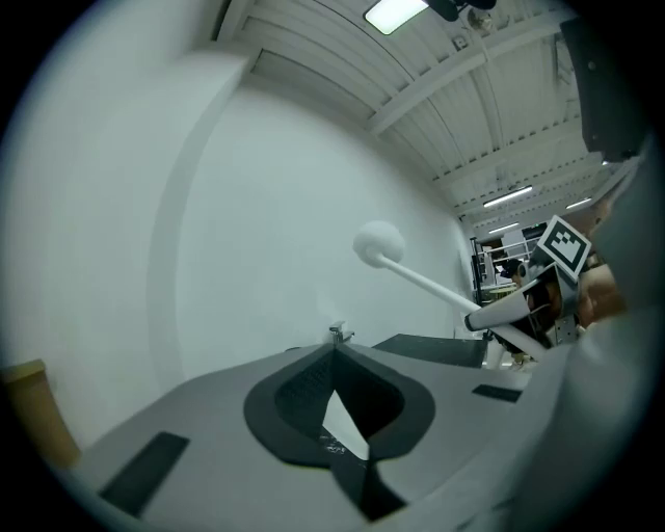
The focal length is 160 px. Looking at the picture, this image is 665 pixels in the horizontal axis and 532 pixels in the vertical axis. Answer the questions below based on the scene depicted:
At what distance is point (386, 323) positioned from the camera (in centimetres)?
104.0

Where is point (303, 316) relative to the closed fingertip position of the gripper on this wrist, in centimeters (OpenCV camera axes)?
(-14.6, 19.0, 60.5)

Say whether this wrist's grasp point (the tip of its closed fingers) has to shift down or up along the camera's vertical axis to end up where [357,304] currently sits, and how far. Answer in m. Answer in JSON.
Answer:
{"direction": "down", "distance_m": 0.187}

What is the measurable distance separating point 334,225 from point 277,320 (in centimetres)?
59.7

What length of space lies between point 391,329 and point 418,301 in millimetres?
510

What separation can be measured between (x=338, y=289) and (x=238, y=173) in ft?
2.53

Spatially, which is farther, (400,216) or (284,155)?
(400,216)

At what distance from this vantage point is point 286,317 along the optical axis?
0.66 metres

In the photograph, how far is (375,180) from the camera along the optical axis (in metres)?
1.34

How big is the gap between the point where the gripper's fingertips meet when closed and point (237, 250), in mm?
618

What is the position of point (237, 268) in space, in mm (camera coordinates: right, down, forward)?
(-379, 14, 566)

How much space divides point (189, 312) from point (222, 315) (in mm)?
123

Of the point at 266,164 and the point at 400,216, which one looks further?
the point at 400,216

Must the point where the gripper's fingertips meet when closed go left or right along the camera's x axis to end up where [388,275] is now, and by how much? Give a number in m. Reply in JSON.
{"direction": "right", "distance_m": 0.407}

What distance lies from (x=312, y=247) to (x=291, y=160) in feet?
1.76

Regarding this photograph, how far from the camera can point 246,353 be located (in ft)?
1.75

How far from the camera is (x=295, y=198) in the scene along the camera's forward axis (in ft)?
2.56

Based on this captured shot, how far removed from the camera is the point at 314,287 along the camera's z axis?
0.77 m

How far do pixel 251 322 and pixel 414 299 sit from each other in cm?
130.9

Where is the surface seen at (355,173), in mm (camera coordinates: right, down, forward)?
(186, -756, 1171)

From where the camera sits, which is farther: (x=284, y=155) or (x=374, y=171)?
(x=374, y=171)

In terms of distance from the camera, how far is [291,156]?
2.643 feet

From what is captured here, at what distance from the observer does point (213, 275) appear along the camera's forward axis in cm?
50.4

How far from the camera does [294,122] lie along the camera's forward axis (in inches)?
34.50

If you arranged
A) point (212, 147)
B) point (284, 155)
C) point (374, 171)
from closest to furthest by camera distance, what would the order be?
point (212, 147)
point (284, 155)
point (374, 171)

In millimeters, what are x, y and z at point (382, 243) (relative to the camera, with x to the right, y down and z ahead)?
(103, -45, 315)

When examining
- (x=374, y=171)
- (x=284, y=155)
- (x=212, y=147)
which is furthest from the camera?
(x=374, y=171)
